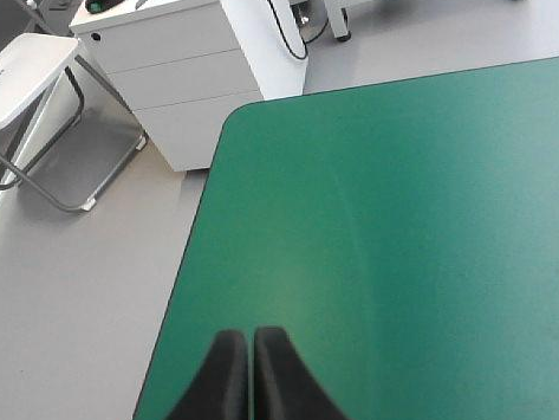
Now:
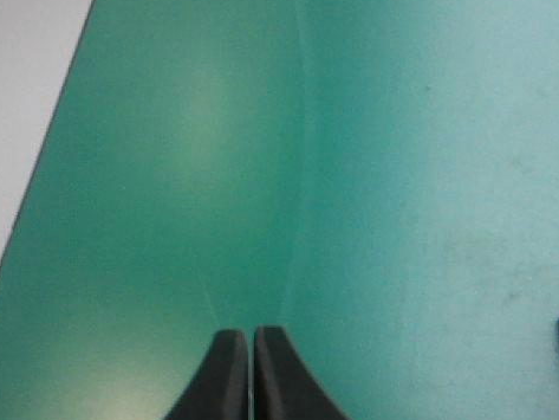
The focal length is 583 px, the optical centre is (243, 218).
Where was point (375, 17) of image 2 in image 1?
[411, 224]
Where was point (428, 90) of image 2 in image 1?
[463, 277]
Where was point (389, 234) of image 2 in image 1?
[448, 401]
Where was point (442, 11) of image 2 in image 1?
[464, 215]
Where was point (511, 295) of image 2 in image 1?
out of view
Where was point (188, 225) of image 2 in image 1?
hidden
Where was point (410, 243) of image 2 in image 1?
[467, 407]
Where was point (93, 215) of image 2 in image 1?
hidden
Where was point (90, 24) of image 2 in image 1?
[190, 250]
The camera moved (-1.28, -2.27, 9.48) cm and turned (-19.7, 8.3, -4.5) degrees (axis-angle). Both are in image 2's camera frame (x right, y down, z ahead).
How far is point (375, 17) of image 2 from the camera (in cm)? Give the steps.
Match in image 1: (411, 224)
Lens distortion: small
Without the rotation = (411, 224) rotated by (19.7, -8.3, 4.5) degrees = (335, 30)
Shift in x = 335 − 375 = -40 px
Pixels from centre = 335 − 243 = 92 px
Depth = (focal length × move right − pixels from centre × move ahead) ÷ shift = (583 × (-1.28) − 92 × 9.48) ÷ (-40) = (-746.24 − 872.16) ÷ (-40) = -1618.4 ÷ (-40) = 40.5 cm
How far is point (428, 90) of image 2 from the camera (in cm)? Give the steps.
Match in image 1: (463, 277)
Lens distortion: small
Without the rotation = (463, 277) rotated by (19.7, -8.3, 4.5) degrees = (376, 89)
Shift in x = 376 − 428 = -52 px
Pixels from centre = 376 − 243 = 133 px
Depth = (focal length × move right − pixels from centre × move ahead) ÷ shift = (583 × (-1.28) − 133 × 9.48) ÷ (-52) = (-746.24 − 1260.84) ÷ (-52) = -2007.08 ÷ (-52) = 38.6 cm
